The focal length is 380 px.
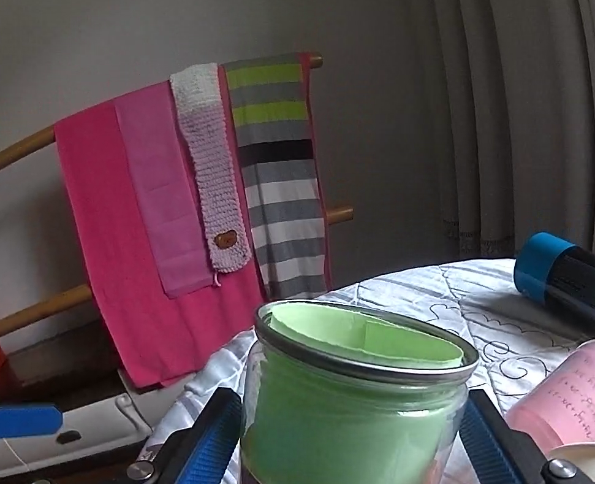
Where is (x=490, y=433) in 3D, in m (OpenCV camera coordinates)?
(0.049, 0.048, 0.079)

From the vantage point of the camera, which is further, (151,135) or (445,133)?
(445,133)

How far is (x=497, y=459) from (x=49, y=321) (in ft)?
4.930

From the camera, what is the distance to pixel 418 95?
51.56 inches

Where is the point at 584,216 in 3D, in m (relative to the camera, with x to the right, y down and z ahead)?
(0.662, -0.086, 0.702)

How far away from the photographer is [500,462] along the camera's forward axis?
0.227 feet

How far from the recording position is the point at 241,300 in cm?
102.3

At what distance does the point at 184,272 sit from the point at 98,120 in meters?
0.479

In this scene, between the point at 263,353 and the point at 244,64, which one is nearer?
the point at 263,353

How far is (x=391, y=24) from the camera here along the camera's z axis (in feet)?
4.063

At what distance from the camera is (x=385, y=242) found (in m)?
1.384

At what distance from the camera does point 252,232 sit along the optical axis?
1.002m

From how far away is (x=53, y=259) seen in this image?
117.2cm

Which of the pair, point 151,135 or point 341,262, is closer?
point 151,135

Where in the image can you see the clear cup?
(350, 468)

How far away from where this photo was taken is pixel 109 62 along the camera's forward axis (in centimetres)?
107.3

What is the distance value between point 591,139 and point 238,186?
870 millimetres

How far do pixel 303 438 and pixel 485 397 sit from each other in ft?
0.182
